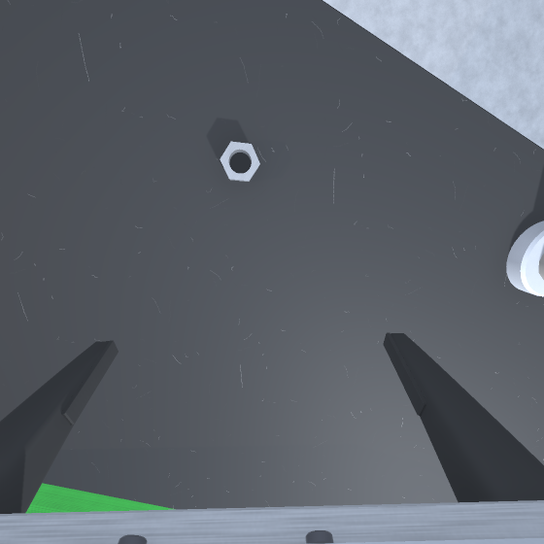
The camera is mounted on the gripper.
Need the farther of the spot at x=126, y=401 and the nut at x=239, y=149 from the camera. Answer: Of the two, the spot at x=126, y=401 and the nut at x=239, y=149, the farther is the spot at x=126, y=401.
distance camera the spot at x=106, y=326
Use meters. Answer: The estimated depth of the spot at x=106, y=326 from the camera is 0.290 metres.
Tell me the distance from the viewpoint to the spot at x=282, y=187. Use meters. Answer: Measured from the camera, the spot at x=282, y=187 is 0.268 metres away.
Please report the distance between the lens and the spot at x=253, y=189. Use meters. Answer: The camera is separated from the spot at x=253, y=189 by 0.265 metres.
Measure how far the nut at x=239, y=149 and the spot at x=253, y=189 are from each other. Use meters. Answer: The estimated distance from the spot at x=253, y=189 to the nut at x=239, y=149 is 0.041 metres.
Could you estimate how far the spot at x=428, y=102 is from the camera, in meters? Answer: The depth at the spot at x=428, y=102 is 0.259 metres.
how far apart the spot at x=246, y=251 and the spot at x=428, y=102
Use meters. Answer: A straight line from the spot at x=246, y=251 to the spot at x=428, y=102 would be 0.234 metres long.
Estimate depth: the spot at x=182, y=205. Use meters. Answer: The estimated depth of the spot at x=182, y=205 from the camera is 0.263 metres.
